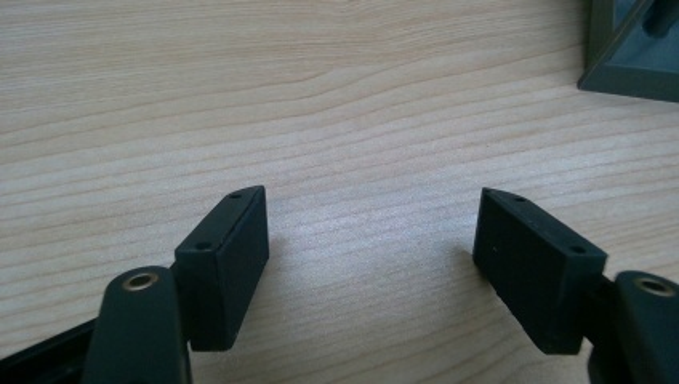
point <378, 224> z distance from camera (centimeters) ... 11.4
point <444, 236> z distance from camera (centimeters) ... 11.3
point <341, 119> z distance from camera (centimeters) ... 13.5
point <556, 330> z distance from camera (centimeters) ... 6.3
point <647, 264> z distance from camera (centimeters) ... 10.9
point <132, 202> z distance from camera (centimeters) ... 11.6
